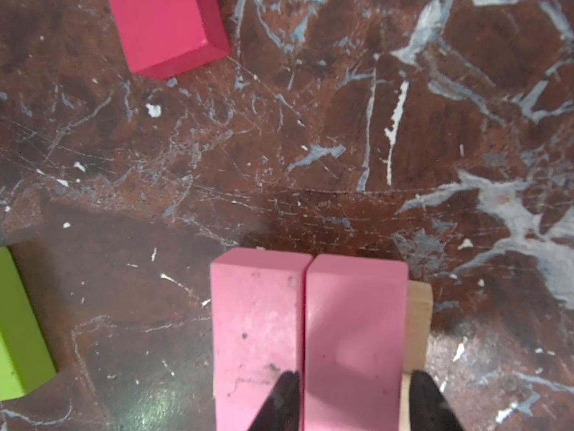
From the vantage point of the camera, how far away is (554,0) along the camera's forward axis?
8.5 cm

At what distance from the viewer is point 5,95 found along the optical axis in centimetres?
16.4

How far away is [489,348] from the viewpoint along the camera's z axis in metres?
0.112

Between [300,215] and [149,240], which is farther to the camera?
[149,240]

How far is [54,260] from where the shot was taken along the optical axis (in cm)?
17.3

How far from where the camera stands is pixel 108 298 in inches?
6.57

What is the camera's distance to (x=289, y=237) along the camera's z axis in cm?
13.1

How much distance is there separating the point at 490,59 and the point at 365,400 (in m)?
0.105

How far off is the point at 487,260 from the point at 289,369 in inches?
2.86

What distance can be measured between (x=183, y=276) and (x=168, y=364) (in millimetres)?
40

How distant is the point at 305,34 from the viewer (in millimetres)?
114

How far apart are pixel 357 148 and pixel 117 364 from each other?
0.463 ft

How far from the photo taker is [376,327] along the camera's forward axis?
9.4 centimetres

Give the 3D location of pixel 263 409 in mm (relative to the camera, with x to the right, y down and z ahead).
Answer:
(-4, 41, 83)

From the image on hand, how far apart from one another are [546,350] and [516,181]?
0.056m

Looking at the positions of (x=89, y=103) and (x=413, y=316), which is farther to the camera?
(x=89, y=103)

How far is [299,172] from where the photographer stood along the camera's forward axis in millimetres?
124

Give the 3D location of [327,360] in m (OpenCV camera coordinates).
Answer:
(0.013, 0.040, 0.102)

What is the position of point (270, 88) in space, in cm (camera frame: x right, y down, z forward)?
(-0.5, -4.3, 12.2)

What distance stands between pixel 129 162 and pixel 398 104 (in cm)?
10.8

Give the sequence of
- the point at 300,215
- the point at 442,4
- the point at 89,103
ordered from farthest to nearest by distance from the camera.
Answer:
the point at 89,103, the point at 300,215, the point at 442,4

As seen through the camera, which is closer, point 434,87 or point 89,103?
point 434,87

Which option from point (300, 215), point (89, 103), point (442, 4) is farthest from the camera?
point (89, 103)
